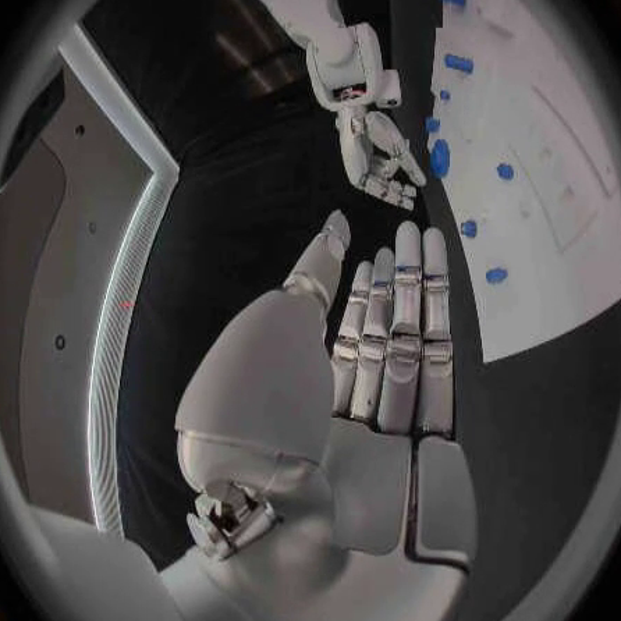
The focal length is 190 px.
- Can you tell how far pixel (234, 126) is from the camera in cm? Number only.
= 119
- Checking: how far is pixel (258, 171) from pixel (270, 142) in cm? Number only.
= 26
- If you measured from the camera, would pixel (270, 142) or pixel (347, 195) be closer?
= pixel (347, 195)
- Find the distance between pixel (173, 126) and pixel (210, 146). Report lengths in cm. Number only.
= 39
- Estimate how far from the lens pixel (258, 171) is. Report lengths in cm. Number only.
= 99
- So how much further back is pixel (210, 146) than pixel (166, 394), then in cm? Number only.
= 51
- So how far away from us is pixel (173, 126) in this picture in cm? Number only.
= 101
